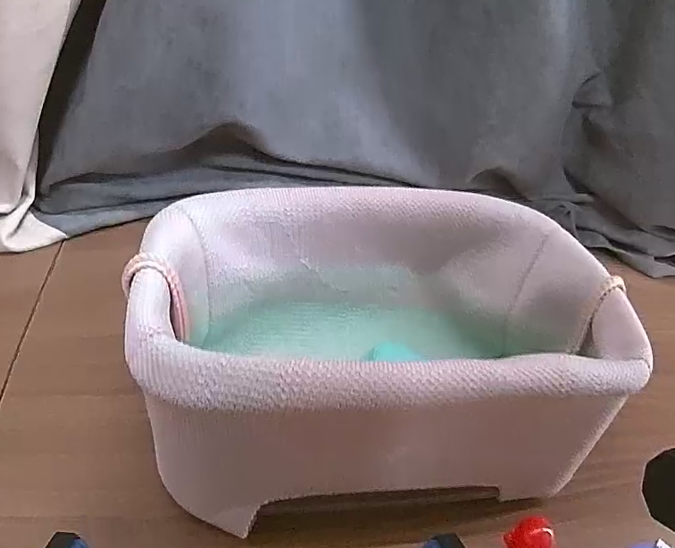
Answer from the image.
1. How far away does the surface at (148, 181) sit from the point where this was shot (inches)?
approximately 19.9 in
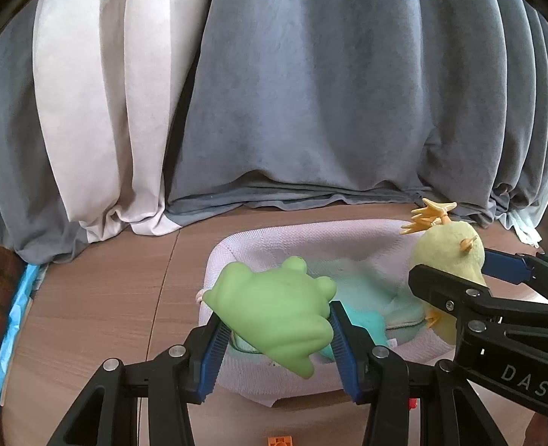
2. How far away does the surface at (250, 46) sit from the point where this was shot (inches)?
approximately 9.6 in
